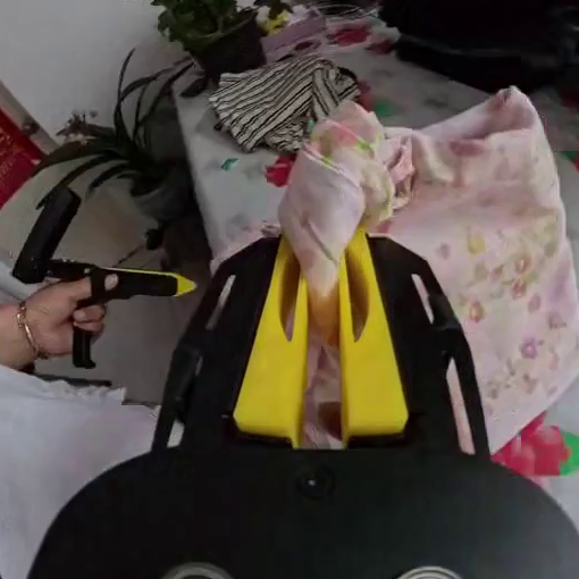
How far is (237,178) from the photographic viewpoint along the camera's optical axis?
545mm

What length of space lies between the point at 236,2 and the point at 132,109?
2.056 feet

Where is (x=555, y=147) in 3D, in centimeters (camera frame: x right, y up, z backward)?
(41.0, 20.0, -34.8)

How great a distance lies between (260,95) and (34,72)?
94.6 centimetres

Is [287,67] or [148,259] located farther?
[148,259]

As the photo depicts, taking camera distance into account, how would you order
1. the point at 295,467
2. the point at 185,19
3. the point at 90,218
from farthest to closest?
the point at 90,218, the point at 185,19, the point at 295,467

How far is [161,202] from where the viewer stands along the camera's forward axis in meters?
1.192

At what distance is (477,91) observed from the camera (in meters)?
0.450

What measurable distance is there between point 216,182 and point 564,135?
2.032ft

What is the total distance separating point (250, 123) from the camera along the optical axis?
0.562 m

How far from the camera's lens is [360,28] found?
700mm

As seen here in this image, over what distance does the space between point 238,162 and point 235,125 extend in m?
0.089

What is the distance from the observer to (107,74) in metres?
0.884

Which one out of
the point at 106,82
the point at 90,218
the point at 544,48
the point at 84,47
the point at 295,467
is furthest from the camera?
the point at 90,218

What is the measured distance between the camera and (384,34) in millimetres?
644

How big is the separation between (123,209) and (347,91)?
4.099 feet

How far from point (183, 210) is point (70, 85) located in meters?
0.681

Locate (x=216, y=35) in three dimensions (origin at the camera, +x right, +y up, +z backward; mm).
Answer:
(-185, 592, -588)

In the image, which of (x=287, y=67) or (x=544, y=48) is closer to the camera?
(x=544, y=48)

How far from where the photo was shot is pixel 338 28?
741 millimetres

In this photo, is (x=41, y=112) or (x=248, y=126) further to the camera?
(x=41, y=112)

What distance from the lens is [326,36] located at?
0.736 metres

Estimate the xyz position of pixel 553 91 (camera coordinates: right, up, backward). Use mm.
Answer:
(496, 345, -386)
